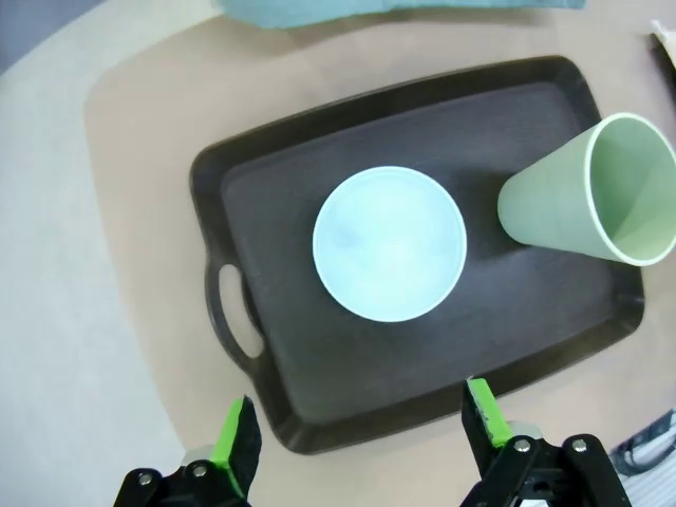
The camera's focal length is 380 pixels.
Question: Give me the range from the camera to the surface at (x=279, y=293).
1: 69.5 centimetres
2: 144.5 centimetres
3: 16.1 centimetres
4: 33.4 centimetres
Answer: 4

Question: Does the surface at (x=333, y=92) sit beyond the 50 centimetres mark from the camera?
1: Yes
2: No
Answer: 2

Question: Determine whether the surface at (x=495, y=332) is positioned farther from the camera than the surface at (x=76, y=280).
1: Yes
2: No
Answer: 2

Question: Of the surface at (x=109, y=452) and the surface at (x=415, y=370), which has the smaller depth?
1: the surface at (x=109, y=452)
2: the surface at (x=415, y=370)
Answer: 2

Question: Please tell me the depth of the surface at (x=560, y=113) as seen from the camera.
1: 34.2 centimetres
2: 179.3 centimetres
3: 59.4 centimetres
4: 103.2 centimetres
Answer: 1

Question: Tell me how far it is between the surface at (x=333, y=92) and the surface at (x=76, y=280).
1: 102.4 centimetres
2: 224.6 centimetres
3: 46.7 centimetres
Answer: 1

